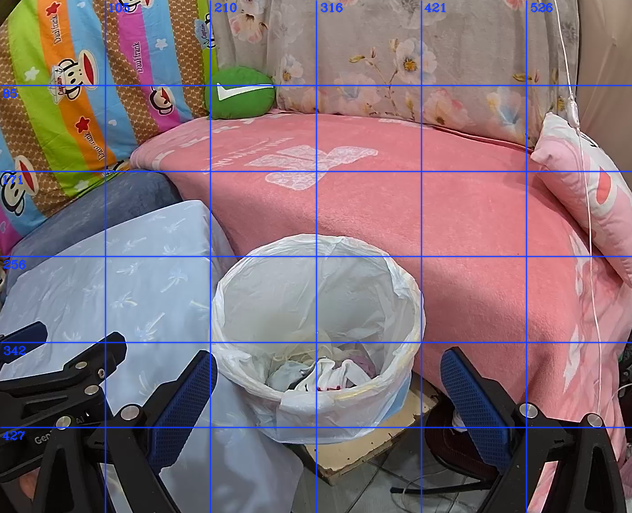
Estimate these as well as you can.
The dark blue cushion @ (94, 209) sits 71 cm from the camera.
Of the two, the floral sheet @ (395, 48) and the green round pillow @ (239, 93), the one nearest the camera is the floral sheet.
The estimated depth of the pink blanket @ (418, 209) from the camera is 41 cm.
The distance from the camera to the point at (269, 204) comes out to 48 cm.
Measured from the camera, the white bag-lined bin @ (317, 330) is 47 cm away.
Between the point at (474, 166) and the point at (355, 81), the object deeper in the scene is the point at (355, 81).
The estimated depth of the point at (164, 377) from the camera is 25 cm.
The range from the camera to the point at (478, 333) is 30 cm.
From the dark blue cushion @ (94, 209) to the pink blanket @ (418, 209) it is 96 cm.
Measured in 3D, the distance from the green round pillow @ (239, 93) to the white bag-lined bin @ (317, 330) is 119 cm.
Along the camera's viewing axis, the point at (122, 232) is 52 cm out.
